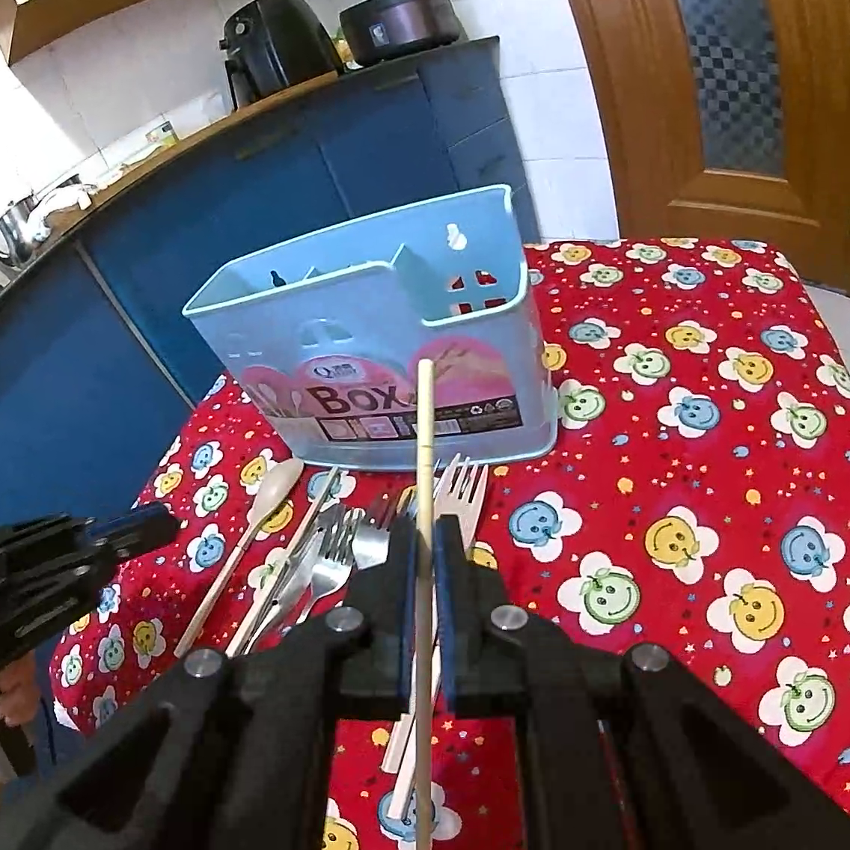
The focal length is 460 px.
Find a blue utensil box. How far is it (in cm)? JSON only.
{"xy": [325, 322], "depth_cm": 21.6}
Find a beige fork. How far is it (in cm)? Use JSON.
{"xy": [462, 483], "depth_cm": 24.7}
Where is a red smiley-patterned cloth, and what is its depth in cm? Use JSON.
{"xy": [708, 507], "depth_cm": 20.1}
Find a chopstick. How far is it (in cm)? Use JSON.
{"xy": [300, 537], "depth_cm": 27.9}
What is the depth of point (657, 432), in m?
0.245
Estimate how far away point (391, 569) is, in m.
0.095
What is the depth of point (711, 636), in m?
0.158
